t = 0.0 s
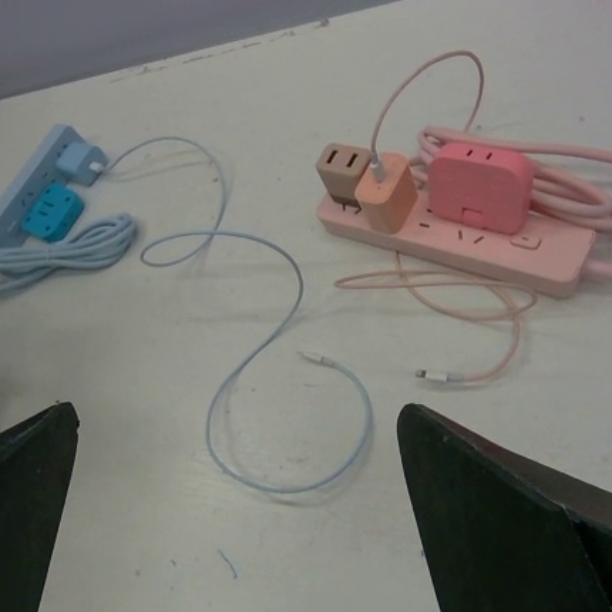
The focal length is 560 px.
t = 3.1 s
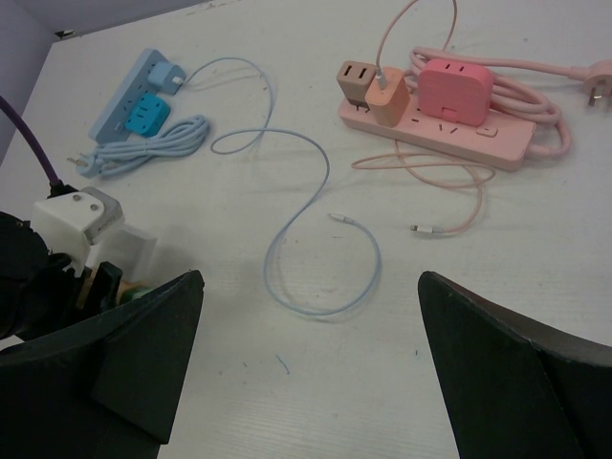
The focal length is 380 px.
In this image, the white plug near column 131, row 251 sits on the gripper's left.
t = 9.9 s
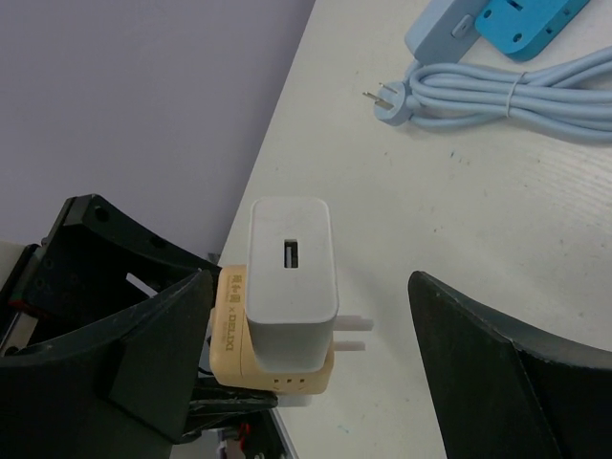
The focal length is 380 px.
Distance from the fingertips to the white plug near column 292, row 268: 20 millimeters.
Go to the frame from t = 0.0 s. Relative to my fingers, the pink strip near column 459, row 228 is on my right.
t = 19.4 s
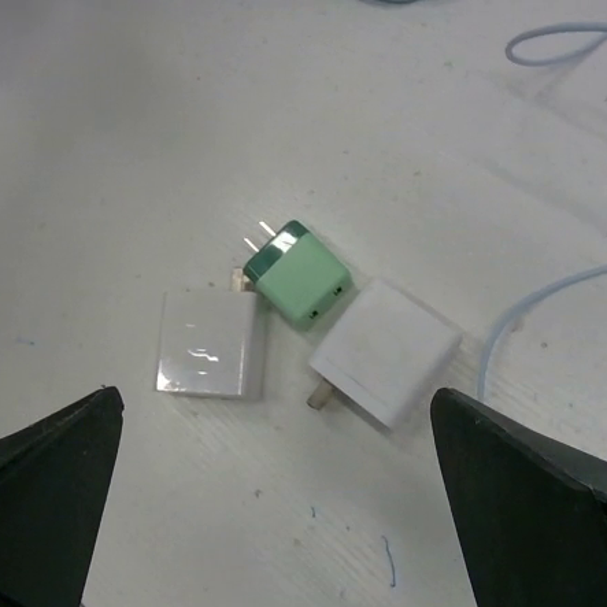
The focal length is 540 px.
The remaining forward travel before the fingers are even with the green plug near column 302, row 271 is 124 millimeters.
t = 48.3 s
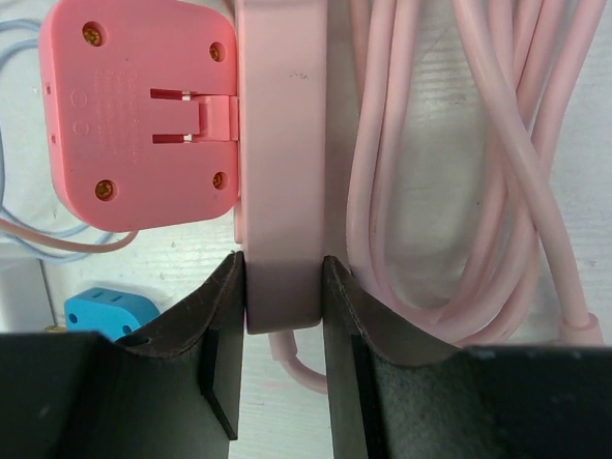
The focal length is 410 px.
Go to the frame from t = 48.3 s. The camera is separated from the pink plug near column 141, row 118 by 116 millimeters.
